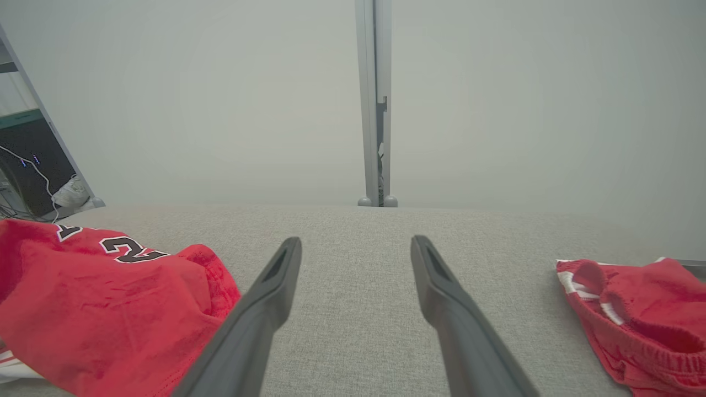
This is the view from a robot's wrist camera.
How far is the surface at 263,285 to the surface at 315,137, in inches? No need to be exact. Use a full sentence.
The 3D distance between the surface at 263,285 and the surface at 315,137 comes to 27 inches.
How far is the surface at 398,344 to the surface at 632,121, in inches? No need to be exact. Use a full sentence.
The 3D distance between the surface at 398,344 and the surface at 632,121 comes to 29 inches.
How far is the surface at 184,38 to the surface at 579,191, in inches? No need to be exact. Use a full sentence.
The 3D distance between the surface at 184,38 and the surface at 579,191 comes to 41 inches.
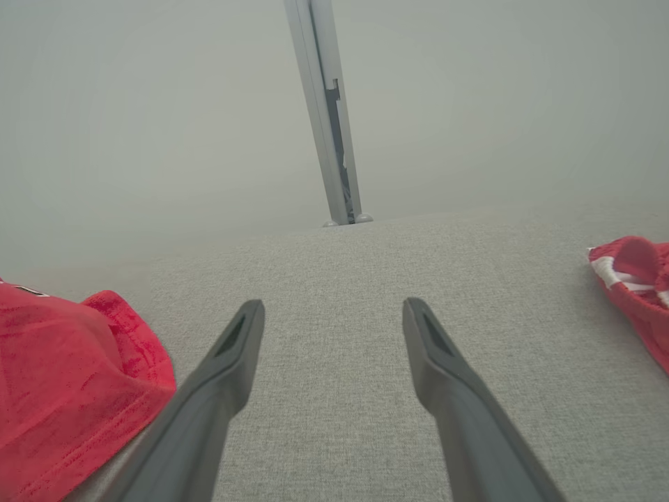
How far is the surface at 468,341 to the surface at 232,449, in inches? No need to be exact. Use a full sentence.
The 3D distance between the surface at 468,341 and the surface at 232,449 comes to 6 inches.
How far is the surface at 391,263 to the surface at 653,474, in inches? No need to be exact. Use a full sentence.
The 3D distance between the surface at 391,263 and the surface at 653,474 comes to 9 inches.
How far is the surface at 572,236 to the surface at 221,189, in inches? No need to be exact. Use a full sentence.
The 3D distance between the surface at 572,236 and the surface at 221,189 comes to 25 inches.
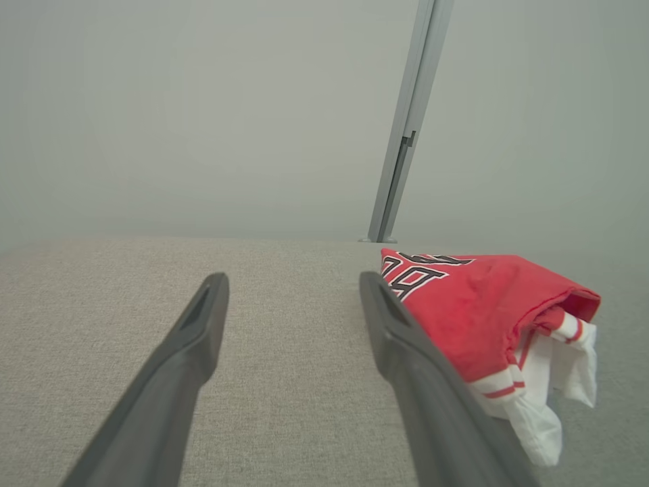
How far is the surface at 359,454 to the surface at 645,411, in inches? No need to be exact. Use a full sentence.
The 3D distance between the surface at 359,454 and the surface at 645,411 comes to 10 inches.
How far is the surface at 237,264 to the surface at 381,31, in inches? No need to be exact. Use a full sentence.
The 3D distance between the surface at 237,264 and the surface at 381,31 comes to 22 inches.
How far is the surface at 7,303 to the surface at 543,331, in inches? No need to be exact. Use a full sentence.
The 3D distance between the surface at 7,303 and the surface at 543,331 comes to 18 inches.
